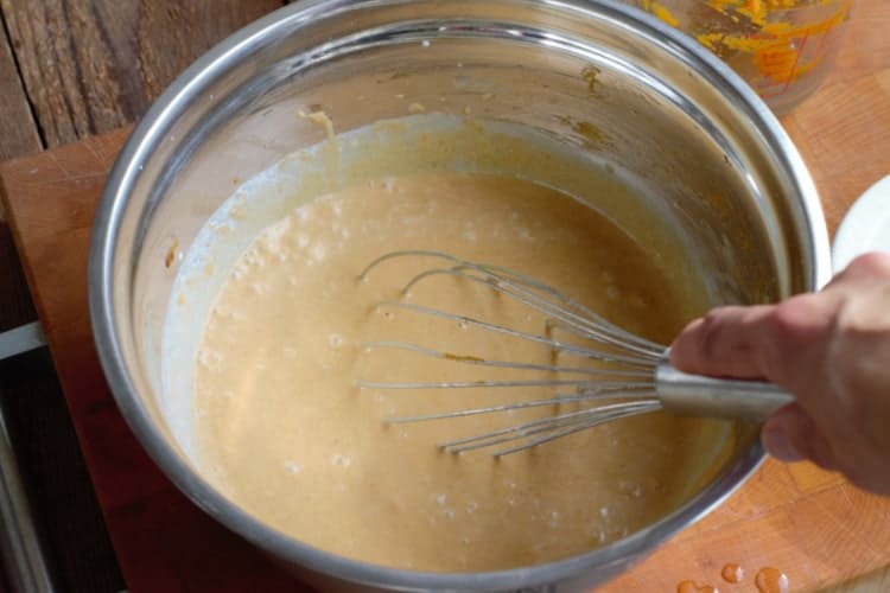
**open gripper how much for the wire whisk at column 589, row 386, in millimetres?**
Around 63 millimetres, I'd say.

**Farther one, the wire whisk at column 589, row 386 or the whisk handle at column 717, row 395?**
The wire whisk is the more distant one.

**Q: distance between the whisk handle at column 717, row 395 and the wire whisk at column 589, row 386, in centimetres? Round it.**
Around 15 centimetres.

